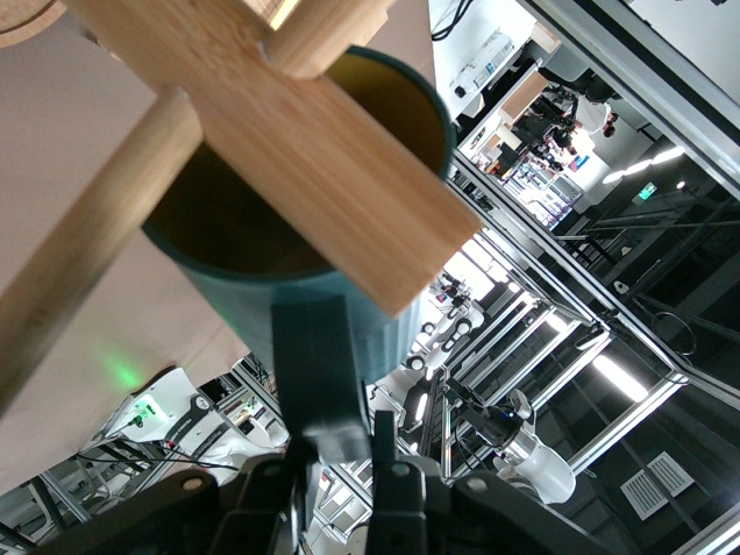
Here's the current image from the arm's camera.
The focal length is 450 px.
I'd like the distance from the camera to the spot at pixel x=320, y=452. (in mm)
113 millimeters
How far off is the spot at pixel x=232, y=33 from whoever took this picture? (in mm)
79 millimeters
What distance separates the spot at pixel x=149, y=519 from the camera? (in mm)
97 millimeters
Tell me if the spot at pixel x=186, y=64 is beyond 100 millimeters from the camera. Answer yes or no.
no
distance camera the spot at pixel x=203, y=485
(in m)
0.109 meters
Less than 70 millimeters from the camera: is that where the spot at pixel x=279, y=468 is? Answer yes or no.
no
